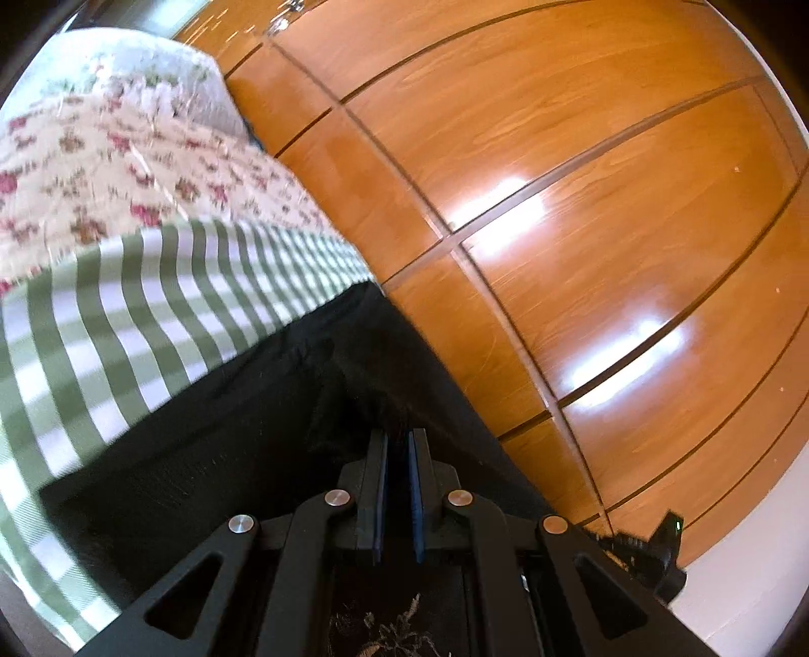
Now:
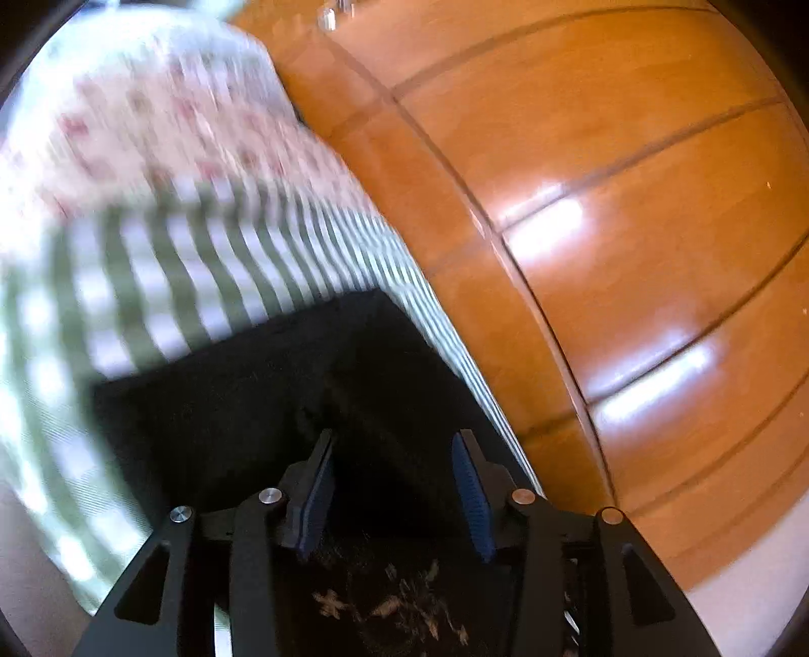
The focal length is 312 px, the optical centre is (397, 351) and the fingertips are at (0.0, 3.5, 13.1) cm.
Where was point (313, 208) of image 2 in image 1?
[258, 238]
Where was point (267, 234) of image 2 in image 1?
[206, 278]
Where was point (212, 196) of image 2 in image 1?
[141, 247]
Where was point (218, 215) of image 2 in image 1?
[152, 266]
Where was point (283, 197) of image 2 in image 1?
[223, 232]
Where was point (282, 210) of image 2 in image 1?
[221, 248]
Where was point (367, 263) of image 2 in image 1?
[320, 288]
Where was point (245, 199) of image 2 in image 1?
[178, 244]
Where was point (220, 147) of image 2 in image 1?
[157, 184]
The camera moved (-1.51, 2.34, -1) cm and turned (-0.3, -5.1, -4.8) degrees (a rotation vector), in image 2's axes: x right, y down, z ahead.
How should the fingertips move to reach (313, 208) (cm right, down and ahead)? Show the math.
Same point in image 1: (258, 238)
Lens distortion: significant, but it mostly cancels in the depth
Without the rotation = (258, 238) rotated by (0.3, 5.1, 4.8) degrees = (299, 230)
Disparity in y = 230 - 208 = 22 px
Pixels from centre = 230 - 351 = -121 px
Depth = (focal length * move down - pixels from centre * move ahead) / disparity = (312 * 2.34 - (-121) * (-1)) / 22 = (730.08 - 121) / 22 = 609.08 / 22 = 27.7 cm
Right of the camera ~ -8.3 cm
Down from the camera ~ -14.1 cm
From the fingertips = (right, down, depth) - fingertips = (-8.3, -14.1, 27.7) - (0.0, 3.5, 13.1) = (-8.3, -17.6, 14.6) cm
Would the fingertips close on that exact spot? no
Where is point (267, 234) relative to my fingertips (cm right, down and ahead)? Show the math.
Same point in image 1: (206, 278)
Lens distortion: significant, but it mostly cancels in the depth
Without the rotation = (206, 278) rotated by (0.3, 5.1, 4.8) degrees = (248, 266)
Disparity in y = 266 - 234 = 32 px
Pixels from centre = 266 - 351 = -85 px
Depth = (focal length * move down - pixels from centre * move ahead) / disparity = (312 * 2.34 - (-85) * (-1)) / 32 = (730.08 - 85) / 32 = 645.08 / 32 = 20.2 cm
Right of the camera ~ -9.5 cm
Down from the camera ~ -8.6 cm
From the fingertips = (right, down, depth) - fingertips = (-9.5, -8.6, 20.2) - (0.0, 3.5, 13.1) = (-9.5, -12.1, 7.1) cm
Would the fingertips close on that exact spot? no
